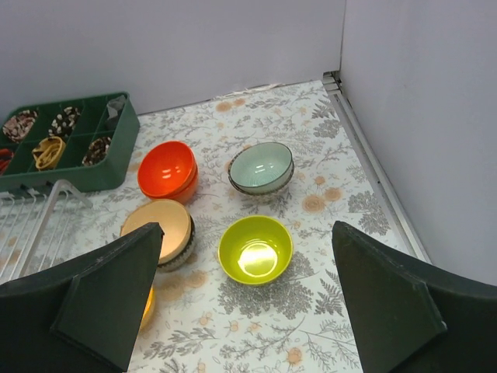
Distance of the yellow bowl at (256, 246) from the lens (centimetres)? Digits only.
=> 49.6
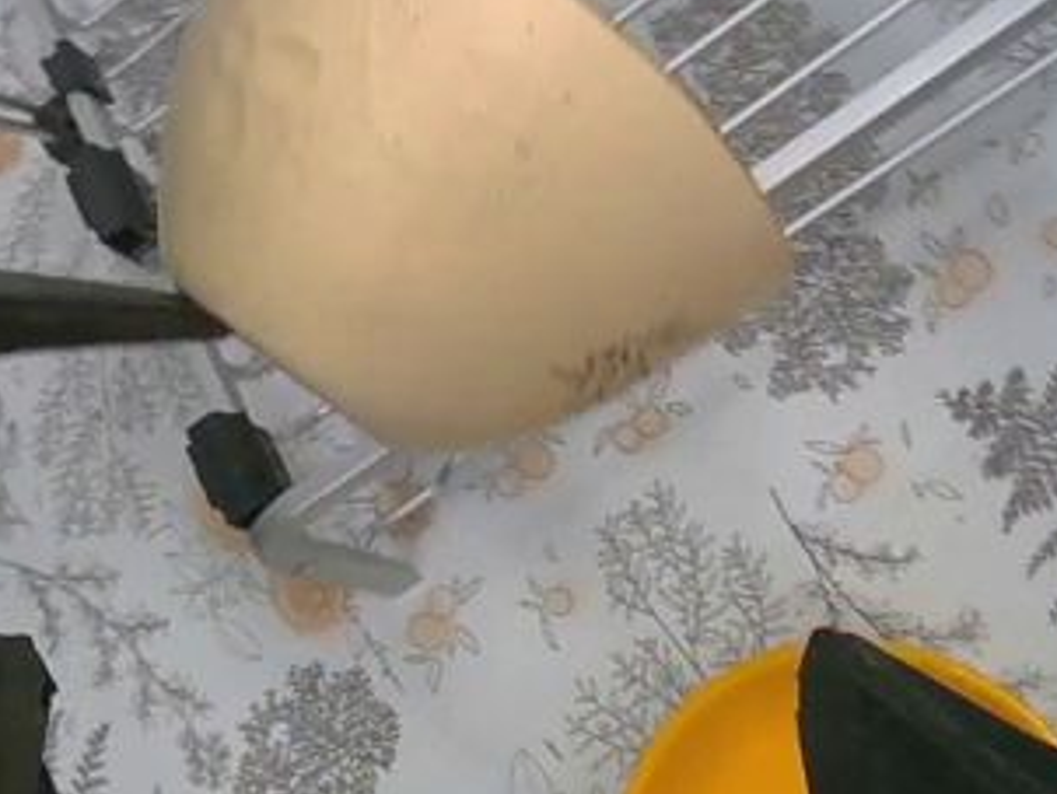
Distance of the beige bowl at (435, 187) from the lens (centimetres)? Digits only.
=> 19.1
